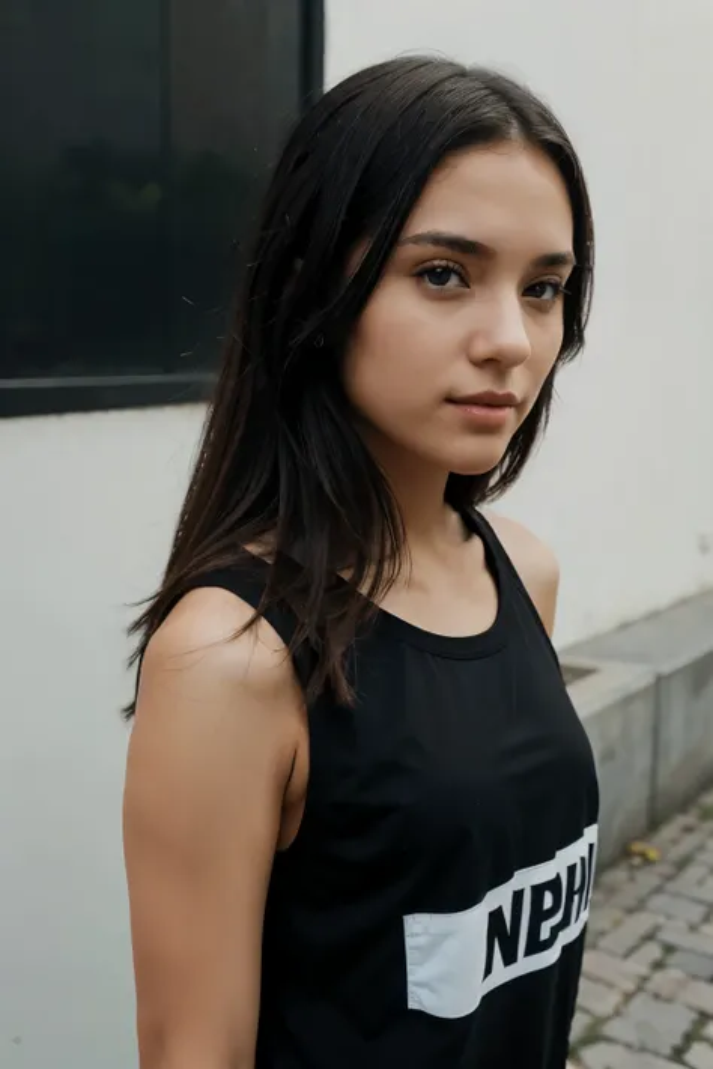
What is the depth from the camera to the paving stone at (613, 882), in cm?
401.6
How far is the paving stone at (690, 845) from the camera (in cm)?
433.2
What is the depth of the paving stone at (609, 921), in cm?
375.0
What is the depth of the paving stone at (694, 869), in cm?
409.4
